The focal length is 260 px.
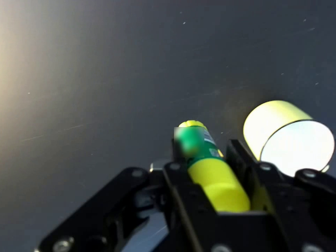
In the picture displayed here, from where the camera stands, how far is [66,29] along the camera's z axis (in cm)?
33.4

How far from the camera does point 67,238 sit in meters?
0.080

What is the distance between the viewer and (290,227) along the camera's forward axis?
0.080 meters

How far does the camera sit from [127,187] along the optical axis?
0.355 feet

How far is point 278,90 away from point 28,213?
0.485m

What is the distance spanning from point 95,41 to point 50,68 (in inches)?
2.96

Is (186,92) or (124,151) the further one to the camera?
(124,151)

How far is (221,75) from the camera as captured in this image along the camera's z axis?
1.220 ft

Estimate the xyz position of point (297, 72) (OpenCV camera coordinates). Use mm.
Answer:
(186, -77, 376)

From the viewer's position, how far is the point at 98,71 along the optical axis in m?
0.361

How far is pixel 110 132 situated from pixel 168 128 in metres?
0.091

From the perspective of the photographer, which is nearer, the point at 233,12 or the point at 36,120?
the point at 233,12

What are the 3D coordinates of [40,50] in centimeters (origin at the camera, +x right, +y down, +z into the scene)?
(-17.3, -10.2, 34.4)

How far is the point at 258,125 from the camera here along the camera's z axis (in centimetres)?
36.1

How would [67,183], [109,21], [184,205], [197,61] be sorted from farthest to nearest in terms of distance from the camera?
1. [67,183]
2. [197,61]
3. [109,21]
4. [184,205]

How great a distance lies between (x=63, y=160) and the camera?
42.3 centimetres

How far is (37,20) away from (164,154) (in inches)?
10.45

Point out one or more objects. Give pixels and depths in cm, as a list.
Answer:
- mug (270,120): 34.2 cm
